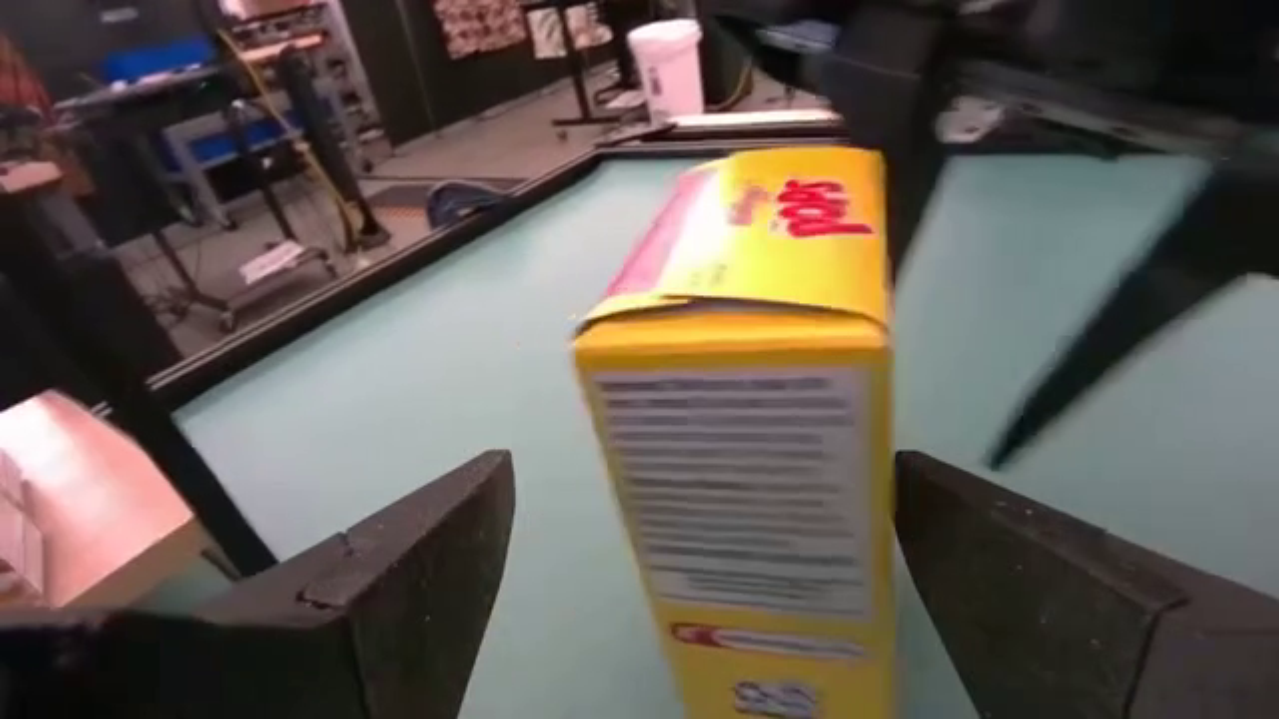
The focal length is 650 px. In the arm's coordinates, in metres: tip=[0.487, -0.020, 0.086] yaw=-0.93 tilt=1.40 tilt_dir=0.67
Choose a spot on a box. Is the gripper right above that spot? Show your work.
Box: pixel (734, 342)
Spot straight below the gripper: (704, 478)
Gap right in the image ≈ 0.005 m
Gap up in the image ≈ -0.016 m, after correcting for the viewing angle (in raw pixels, the point is above the landing spot)
Image right, in the arm's axes = (cos(yaw), sin(yaw)) = (cos(-0.93), sin(-0.93)) = (0.598, -0.802)
Image up, in the arm's axes = (-sin(yaw), cos(yaw)) = (0.802, 0.598)
Move = gap right × image right + gap up × image up = 0.005 × (0.598, -0.802) + (-0.016) × (0.802, 0.598) = (-0.010, -0.014) m
Goal = tip + move = (0.487, -0.020) + (-0.010, -0.014) = (0.477, -0.034) m
Distance to move = √((-0.010)² + (-0.014)²) = 0.017 m
Lined up (within 0.02 m)? 0.017 < 0.02, so yes
